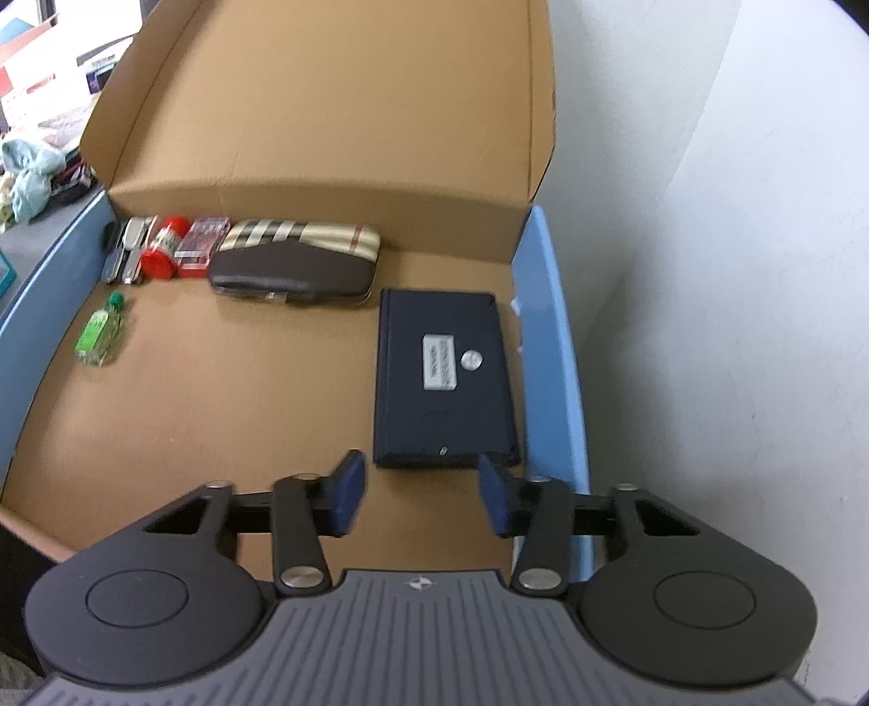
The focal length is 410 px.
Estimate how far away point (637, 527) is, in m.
0.070
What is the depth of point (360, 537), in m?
0.170
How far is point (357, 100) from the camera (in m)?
0.231
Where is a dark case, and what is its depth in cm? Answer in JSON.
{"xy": [457, 420], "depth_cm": 19.1}
